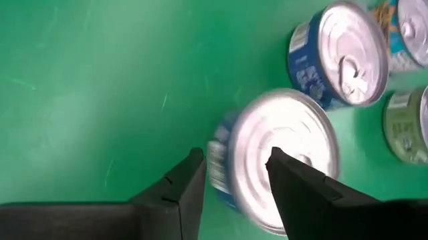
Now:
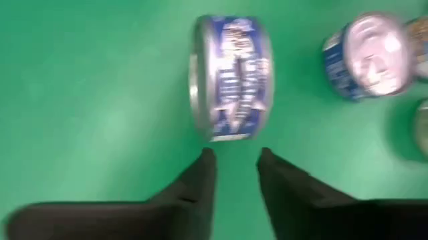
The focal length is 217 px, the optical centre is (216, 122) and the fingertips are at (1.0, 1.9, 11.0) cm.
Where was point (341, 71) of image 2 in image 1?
[313, 79]
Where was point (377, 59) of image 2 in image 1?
[350, 61]
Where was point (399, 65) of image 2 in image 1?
[374, 67]
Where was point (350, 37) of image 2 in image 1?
[320, 34]
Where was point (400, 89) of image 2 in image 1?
[376, 96]
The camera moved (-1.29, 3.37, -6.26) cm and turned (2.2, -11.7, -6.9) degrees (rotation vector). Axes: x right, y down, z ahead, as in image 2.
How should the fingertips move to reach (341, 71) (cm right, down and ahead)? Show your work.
In image 1: (313, 79)
Lens distortion: small
Without the rotation = (313, 79) rotated by (-2.2, 11.7, 6.9) degrees = (376, 99)
Shift in x = 376 - 341 = 35 px
Pixels from centre = 376 - 216 = 160 px
Depth = (focal length × move right - pixels from centre × move ahead) / shift = (217 × (-1.29) - 160 × (-6.26)) / 35 = (-279.93 - (-1001.6)) / 35 = 721.67 / 35 = 20.6 cm
Right of the camera = (x - centre x) × depth / focal length = (341 - 216) × 20.6 / 217 = 11.9 cm
Down from the camera = (y - centre y) × depth / focal length = (71 - 122) × 20.6 / 217 = -4.8 cm
From the fingertips = (right, down, depth) - fingertips = (11.9, -4.8, 20.6) - (1.0, 1.9, 11.0) = (10.9, -6.7, 9.6) cm
Between the fingers? no
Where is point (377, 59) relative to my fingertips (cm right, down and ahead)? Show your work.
In image 1: (350, 61)
Lens distortion: small
Without the rotation = (350, 61) rotated by (-2.2, 11.7, 6.9) degrees = (427, 82)
Shift in x = 427 - 377 = 50 px
Pixels from centre = 427 - 216 = 211 px
Depth = (focal length × move right - pixels from centre × move ahead) / shift = (217 × (-1.29) - 211 × (-6.26)) / 50 = (-279.93 - (-1320.86)) / 50 = 1040.93 / 50 = 20.8 cm
Right of the camera ≈ 15.7 cm
Down from the camera ≈ -6.1 cm
From the fingertips = (right, down, depth) - fingertips = (15.7, -6.1, 20.8) - (1.0, 1.9, 11.0) = (14.7, -8.0, 9.8) cm
Between the fingers? no
